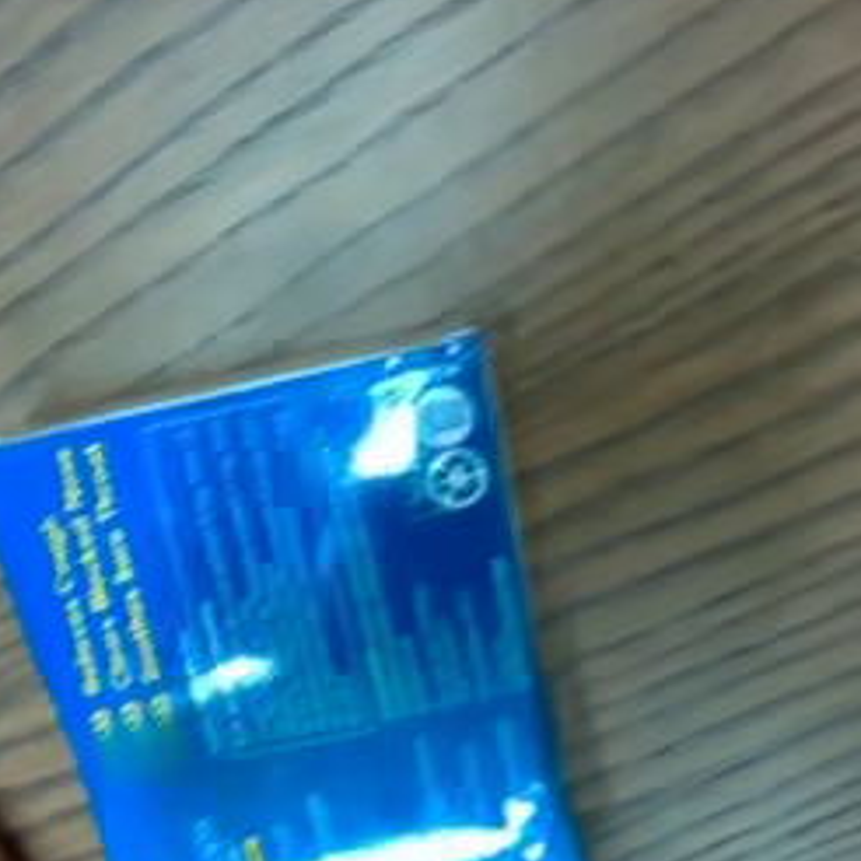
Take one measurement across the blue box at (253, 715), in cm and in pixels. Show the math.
Actual size ≈ 7.5 cm
Edge pixels: (73, 755), (532, 655)
Size in pixels = √((532 - 73)² + (755 - 655)²) = 470 px
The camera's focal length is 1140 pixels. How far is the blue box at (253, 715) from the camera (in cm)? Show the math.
Depth = focal length × actual size / size in pixels = 1140 × 7.5 / 470 = 18.2 cm
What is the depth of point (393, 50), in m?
0.182
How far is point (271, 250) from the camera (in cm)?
19.1
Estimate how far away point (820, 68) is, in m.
0.179
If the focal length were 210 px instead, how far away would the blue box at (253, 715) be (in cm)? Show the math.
Depth = focal length × actual size / size in pixels = 210 × 7.5 / 470 = 3.4 cm
